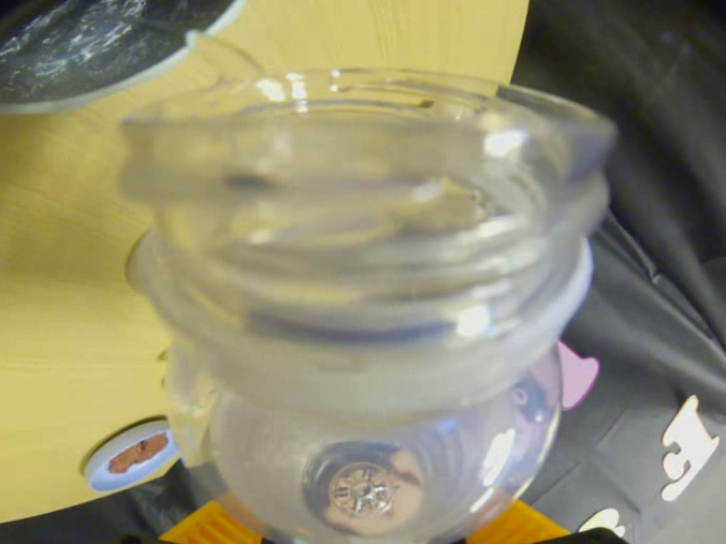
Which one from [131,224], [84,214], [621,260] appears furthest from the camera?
[621,260]

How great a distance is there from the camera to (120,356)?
0.308 meters

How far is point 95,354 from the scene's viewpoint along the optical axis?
0.273 metres

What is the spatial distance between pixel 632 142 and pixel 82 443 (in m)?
1.218

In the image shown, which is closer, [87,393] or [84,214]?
[84,214]

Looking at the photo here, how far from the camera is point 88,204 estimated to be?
0.642ft

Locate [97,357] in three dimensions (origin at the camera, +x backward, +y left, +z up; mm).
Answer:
(-277, 276, -86)

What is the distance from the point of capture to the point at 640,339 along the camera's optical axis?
739mm

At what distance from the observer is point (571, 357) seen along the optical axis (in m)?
0.739

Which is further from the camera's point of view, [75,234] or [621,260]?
[621,260]

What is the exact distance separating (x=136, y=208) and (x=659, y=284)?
1.157 meters

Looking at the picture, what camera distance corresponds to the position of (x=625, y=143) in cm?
61.4

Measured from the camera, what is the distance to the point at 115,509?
541 mm

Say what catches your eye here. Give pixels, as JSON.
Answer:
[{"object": "dark round coaster", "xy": [102, 14]}, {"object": "small dish", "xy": [132, 456]}, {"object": "clear cup", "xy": [367, 272]}, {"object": "bottle", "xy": [365, 356]}]

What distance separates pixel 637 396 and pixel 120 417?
1.129 metres

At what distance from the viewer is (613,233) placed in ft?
2.676

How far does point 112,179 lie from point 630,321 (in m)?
1.097

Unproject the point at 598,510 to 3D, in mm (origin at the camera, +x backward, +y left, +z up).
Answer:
(-532, -613, -655)
